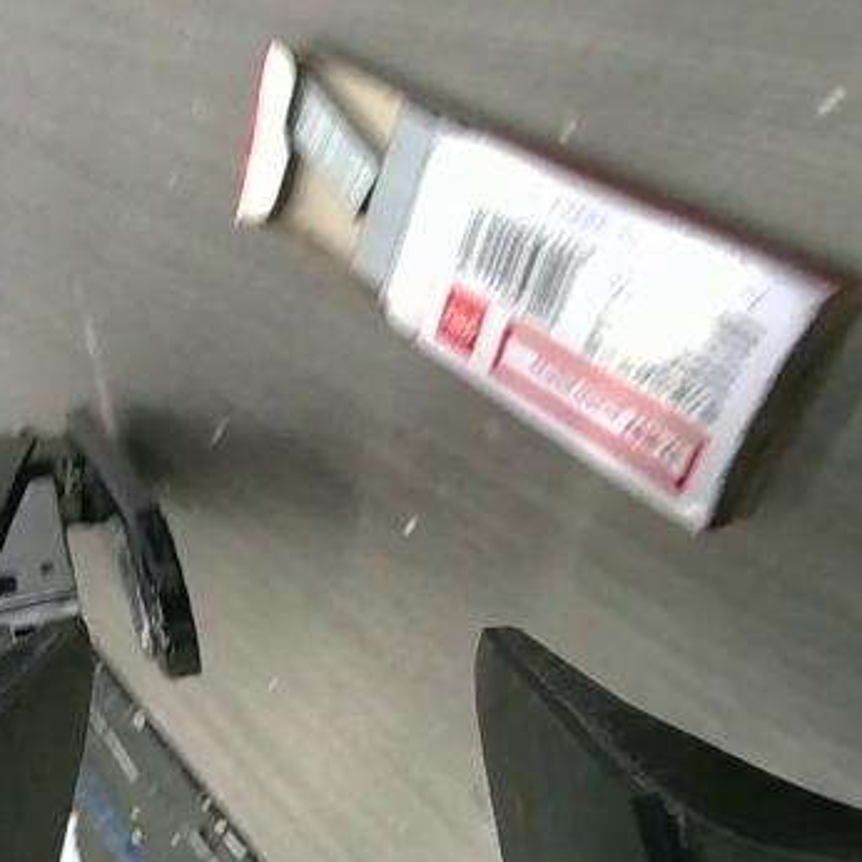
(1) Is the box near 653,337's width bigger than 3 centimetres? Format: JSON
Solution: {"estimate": true}
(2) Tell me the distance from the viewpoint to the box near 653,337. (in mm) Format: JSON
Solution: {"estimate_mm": 149}
